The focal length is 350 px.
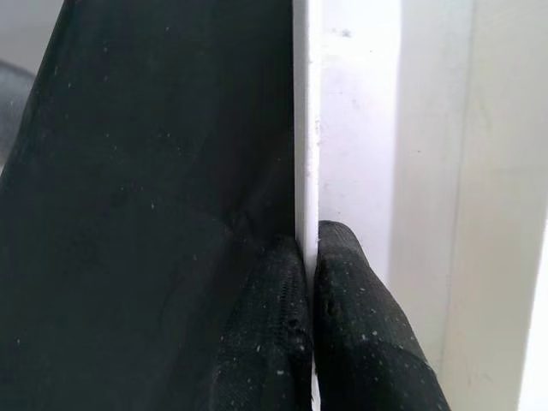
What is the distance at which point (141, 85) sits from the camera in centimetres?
12.5

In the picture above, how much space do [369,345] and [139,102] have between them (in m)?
0.112

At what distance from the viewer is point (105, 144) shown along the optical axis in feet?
0.418

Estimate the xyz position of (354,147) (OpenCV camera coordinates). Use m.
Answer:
(0.031, -0.021, 0.133)

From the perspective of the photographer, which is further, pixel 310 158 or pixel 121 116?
pixel 121 116

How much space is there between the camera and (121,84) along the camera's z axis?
4.93 inches

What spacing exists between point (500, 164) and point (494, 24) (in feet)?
0.175

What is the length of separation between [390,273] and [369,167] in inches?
1.78

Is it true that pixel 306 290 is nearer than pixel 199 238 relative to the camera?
Yes

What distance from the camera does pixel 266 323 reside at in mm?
61

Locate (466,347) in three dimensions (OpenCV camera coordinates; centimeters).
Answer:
(7.9, 6.0, 14.2)

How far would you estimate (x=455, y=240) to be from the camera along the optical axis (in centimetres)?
14.5

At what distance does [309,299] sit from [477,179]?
103 mm

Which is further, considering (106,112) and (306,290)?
(106,112)

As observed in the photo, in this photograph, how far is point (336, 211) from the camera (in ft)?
0.438

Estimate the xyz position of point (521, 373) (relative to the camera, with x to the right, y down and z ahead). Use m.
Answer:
(0.088, 0.061, 0.123)

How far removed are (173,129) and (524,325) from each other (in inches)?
5.73

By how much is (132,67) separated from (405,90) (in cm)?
10.4

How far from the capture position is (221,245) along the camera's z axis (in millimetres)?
131

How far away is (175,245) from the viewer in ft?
0.432

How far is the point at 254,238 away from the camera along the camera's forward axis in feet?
0.425
